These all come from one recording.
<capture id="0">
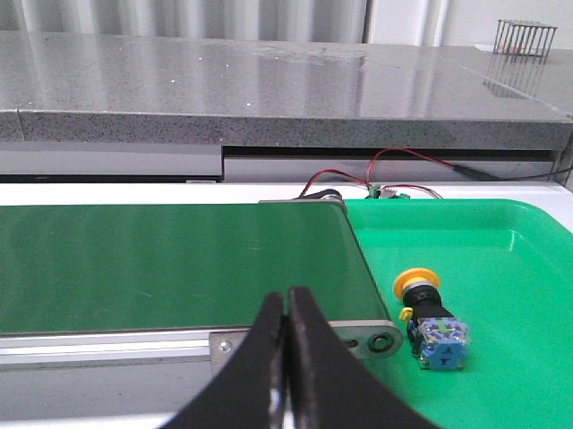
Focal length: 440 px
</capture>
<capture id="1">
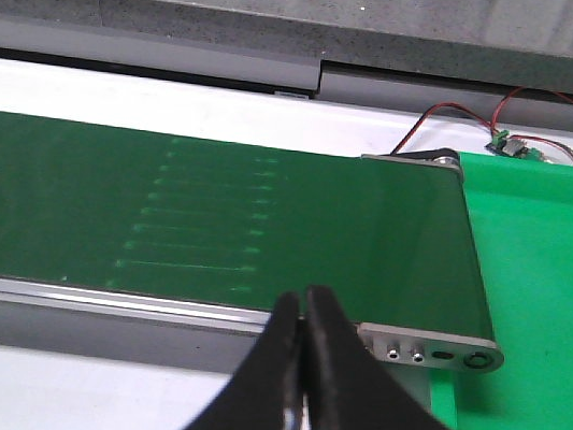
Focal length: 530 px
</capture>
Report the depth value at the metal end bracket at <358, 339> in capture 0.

Roughly 26.5 cm from the viewpoint.

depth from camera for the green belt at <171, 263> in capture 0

That's 31.1 cm.

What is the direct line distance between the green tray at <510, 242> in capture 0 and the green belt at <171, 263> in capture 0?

It comes to 35.8 cm.

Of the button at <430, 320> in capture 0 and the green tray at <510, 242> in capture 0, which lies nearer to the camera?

The button is closest.

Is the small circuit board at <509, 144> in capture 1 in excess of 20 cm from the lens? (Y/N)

Y

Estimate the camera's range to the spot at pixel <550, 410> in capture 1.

Looks like 33.7 cm.

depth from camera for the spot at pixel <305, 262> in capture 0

Looks like 31.7 cm.

